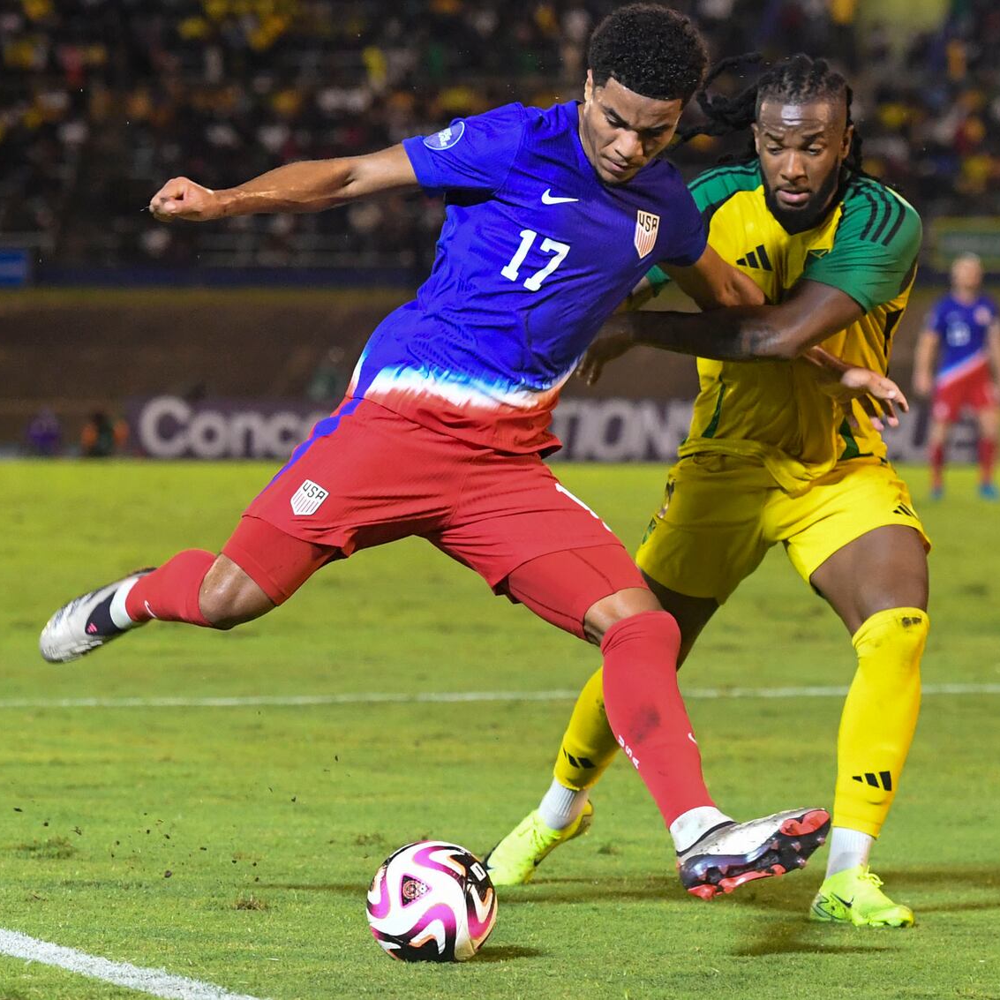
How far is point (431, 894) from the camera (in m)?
9.086
